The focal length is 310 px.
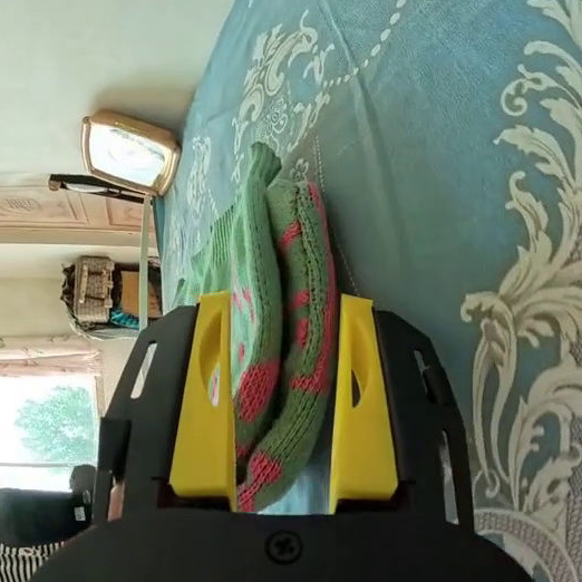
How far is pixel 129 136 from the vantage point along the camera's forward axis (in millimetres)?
805

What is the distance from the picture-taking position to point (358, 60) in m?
0.191

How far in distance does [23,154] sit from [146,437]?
1.325 meters

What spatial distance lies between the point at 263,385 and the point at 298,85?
0.278 meters

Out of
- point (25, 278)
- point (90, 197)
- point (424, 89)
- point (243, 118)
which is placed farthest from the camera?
point (25, 278)

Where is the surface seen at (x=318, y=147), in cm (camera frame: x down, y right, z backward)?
(-11.6, 2.2, -23.7)

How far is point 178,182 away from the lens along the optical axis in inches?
34.53

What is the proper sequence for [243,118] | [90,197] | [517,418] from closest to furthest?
[517,418] < [243,118] < [90,197]

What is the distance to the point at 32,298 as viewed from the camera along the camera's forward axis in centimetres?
230.2

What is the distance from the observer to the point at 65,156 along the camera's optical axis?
91.4 centimetres

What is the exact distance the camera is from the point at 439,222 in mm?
139

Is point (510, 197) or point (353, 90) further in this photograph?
point (353, 90)

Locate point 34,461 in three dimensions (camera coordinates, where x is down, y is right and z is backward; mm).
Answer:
(1698, -2624, -2222)

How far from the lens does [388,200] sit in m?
0.170

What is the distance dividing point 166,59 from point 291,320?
0.789 meters

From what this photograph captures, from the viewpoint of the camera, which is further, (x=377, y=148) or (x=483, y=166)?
(x=377, y=148)

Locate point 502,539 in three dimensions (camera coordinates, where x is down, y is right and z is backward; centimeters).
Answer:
(10.4, 9.1, -8.8)

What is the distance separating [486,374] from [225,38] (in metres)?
0.703

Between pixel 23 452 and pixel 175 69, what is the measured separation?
3.596 metres

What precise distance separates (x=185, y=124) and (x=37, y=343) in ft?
8.559

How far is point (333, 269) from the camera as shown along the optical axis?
0.626 ft

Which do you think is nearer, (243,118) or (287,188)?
(287,188)

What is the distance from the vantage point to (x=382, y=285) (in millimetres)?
172
